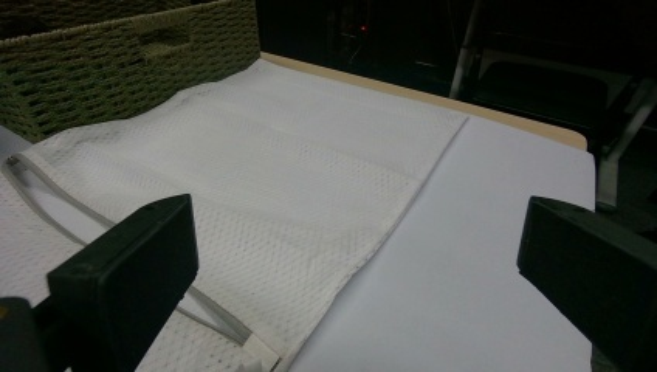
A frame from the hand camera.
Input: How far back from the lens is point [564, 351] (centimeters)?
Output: 22.1
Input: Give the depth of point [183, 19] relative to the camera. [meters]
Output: 0.480
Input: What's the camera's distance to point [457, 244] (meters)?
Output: 0.294
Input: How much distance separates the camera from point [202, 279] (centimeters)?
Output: 25.7
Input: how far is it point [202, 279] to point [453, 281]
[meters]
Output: 0.194
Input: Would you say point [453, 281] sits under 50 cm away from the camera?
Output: Yes
